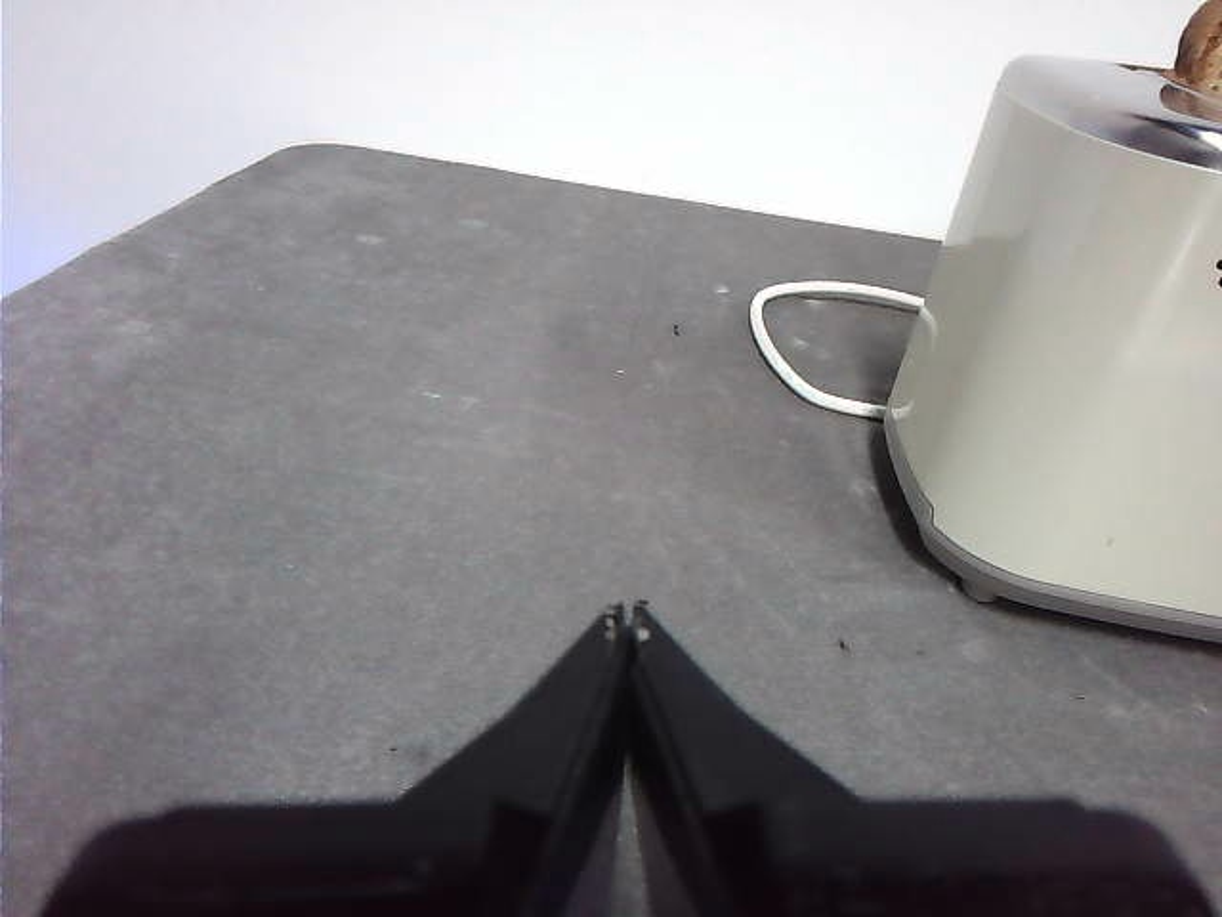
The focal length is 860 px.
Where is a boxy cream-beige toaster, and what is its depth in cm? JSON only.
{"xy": [1051, 419], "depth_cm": 29.0}
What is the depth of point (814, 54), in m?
0.687
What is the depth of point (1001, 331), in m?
0.302
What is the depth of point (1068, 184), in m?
0.268
